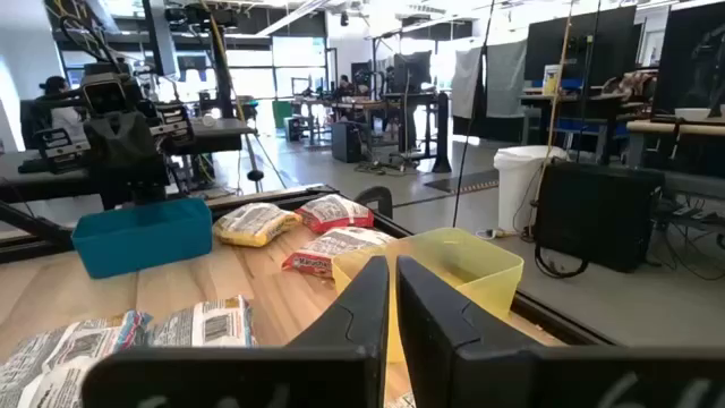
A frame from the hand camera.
Give me the depth of pixel (620, 100). In centimetres, please. A rough figure will do. Reply in plain English.
Answer: The distance between the lens and pixel (620, 100) is 272 cm.
How far away from the viewer does pixel (263, 322) sit? In centimetres, please. A rough figure will do. Reply in plain English.
Answer: The depth of pixel (263, 322) is 41 cm.
Can you see whether pixel (655, 249) or pixel (645, 105) is farther from the camera? Reply in plain English.
Answer: Between pixel (645, 105) and pixel (655, 249), the one that lies farther from the camera is pixel (645, 105).
How far apart are pixel (620, 100) and pixel (645, 105) in real space, point to point? In centimetres, please. A rough figure will do. Reply in plain English.
Answer: Pixel (620, 100) and pixel (645, 105) sit about 47 cm from each other.
What's the camera's distance to pixel (321, 273)? In centimetres, please. A rough figure will do. Reply in plain English.
Answer: Pixel (321, 273) appears at a camera distance of 51 cm.
Give me the depth of pixel (554, 292). In centimetres, please. A rough figure will do. Reply in plain English.
Answer: The distance from the camera to pixel (554, 292) is 195 cm.
